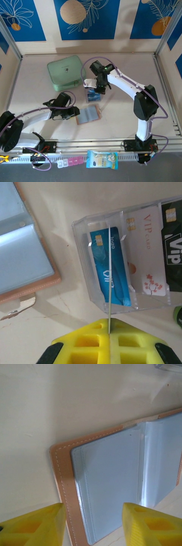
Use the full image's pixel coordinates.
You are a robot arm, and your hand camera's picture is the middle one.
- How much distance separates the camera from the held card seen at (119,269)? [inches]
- 6.0 inches
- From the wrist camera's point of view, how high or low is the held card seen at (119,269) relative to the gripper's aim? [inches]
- up by 0.3 inches
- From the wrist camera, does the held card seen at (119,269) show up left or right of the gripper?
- right
